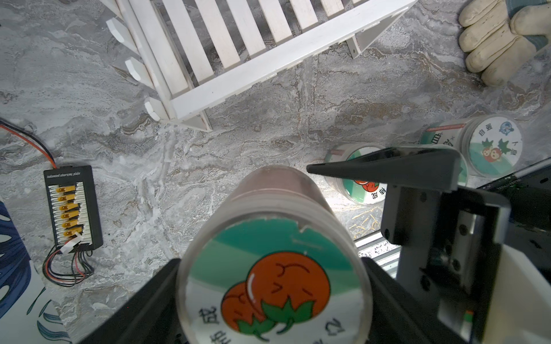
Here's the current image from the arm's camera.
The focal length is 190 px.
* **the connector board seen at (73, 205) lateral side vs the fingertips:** left
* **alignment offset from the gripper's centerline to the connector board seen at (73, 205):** left: 33.6 cm and down: 12.3 cm
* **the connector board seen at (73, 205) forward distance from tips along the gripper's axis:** 19.8 cm
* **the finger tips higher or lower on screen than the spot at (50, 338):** higher
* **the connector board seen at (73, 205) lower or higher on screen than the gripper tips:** higher
